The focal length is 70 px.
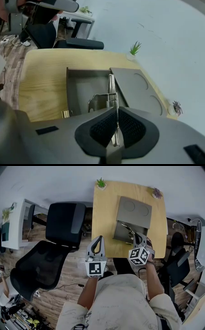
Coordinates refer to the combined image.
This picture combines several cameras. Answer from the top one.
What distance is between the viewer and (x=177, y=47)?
0.217m

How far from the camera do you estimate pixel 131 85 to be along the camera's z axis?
0.212m

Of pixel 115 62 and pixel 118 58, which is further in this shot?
pixel 118 58

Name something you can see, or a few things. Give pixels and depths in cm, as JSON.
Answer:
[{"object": "tray", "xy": [81, 86], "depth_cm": 19.9}]

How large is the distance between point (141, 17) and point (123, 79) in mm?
557

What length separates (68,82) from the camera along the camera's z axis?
0.190 metres

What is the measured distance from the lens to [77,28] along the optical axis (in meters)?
0.726

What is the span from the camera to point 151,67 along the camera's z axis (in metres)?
0.387

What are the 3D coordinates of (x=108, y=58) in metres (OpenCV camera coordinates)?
(0.030, -0.125, 0.341)

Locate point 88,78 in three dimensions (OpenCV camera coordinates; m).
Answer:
(-0.045, -0.011, 0.220)

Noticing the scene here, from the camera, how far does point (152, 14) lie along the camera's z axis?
0.262 m

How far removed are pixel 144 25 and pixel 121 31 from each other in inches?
9.20

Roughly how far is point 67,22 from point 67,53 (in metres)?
2.575

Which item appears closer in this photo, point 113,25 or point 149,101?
point 149,101

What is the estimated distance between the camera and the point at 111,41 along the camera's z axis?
66.7cm

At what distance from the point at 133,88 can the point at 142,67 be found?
339mm

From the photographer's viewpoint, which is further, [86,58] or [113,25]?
[113,25]

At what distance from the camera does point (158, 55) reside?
331 mm
